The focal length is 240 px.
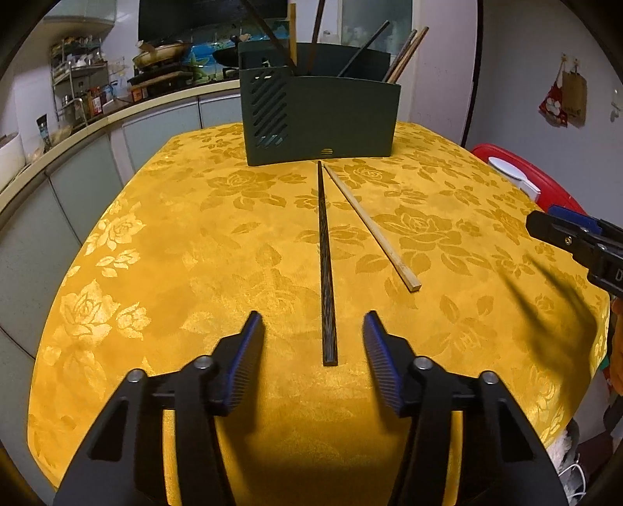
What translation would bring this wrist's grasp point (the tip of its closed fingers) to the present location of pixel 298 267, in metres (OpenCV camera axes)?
(-0.008, -0.028, 0.028)

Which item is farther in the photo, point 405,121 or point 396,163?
point 405,121

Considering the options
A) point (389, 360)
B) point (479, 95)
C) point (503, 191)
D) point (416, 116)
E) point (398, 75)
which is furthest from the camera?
point (479, 95)

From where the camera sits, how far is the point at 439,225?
0.653 ft

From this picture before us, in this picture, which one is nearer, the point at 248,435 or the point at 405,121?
the point at 248,435

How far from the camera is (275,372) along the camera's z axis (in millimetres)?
108

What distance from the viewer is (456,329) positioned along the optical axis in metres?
0.12

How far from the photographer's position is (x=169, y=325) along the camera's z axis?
122 mm

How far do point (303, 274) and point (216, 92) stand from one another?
36.92 inches

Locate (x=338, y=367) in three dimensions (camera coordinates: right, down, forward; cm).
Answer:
(1.4, 5.4, 11.0)

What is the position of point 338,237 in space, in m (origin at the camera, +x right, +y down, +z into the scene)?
(0.021, -0.016, 0.182)

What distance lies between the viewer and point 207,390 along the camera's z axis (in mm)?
64

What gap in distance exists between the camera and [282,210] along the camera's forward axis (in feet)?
0.68

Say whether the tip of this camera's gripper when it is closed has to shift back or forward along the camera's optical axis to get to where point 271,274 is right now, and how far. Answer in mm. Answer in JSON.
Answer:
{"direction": "forward", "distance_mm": 23}

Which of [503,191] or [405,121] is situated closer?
[503,191]

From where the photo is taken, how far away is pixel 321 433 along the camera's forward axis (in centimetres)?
8.6

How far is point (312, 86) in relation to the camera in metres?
0.23

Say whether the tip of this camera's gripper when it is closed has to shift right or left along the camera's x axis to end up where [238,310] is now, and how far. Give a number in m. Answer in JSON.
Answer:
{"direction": "left", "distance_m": 0.042}

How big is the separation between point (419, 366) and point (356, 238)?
12.2 centimetres

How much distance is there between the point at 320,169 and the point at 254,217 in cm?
11.5

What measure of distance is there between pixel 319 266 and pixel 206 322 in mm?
81

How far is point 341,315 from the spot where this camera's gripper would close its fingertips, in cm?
1.8

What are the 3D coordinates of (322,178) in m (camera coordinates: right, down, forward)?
(0.012, -0.087, 0.253)

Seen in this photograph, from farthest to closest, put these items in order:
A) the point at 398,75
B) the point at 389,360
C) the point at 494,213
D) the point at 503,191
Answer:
the point at 503,191 > the point at 398,75 > the point at 494,213 > the point at 389,360

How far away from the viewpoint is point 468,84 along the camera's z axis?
614 millimetres

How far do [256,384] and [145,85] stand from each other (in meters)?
1.21

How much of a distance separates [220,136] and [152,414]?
473 millimetres
